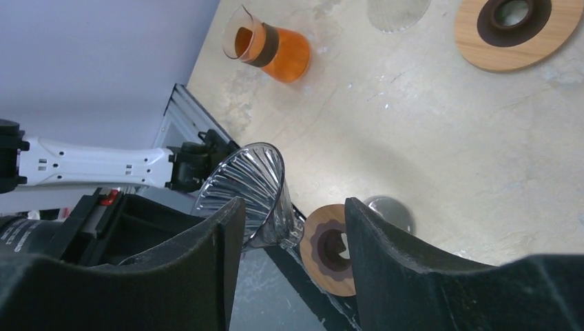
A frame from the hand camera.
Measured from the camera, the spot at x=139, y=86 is 71 cm away.
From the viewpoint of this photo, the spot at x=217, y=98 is 68 cm away.
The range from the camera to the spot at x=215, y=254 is 9 cm.
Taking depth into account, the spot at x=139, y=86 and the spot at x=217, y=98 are 20 cm apart.
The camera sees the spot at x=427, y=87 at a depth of 40 cm.
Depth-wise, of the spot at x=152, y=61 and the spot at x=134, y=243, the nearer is the spot at x=134, y=243.
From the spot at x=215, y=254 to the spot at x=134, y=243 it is 16 cm.
